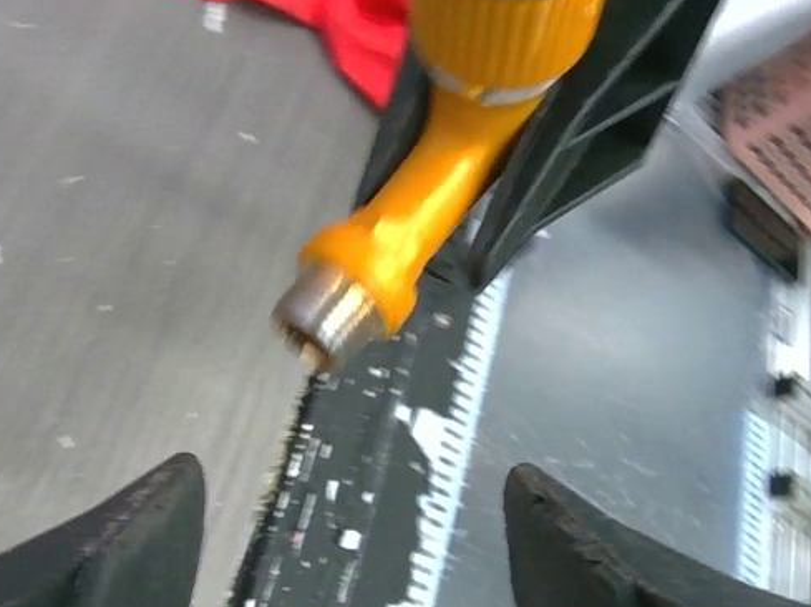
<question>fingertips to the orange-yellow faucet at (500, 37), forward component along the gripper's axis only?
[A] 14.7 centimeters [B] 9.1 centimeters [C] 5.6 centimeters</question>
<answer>[C]</answer>
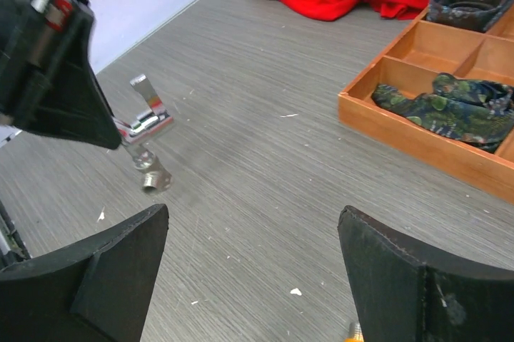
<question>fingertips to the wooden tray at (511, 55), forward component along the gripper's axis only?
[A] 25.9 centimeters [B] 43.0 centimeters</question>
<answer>[A]</answer>
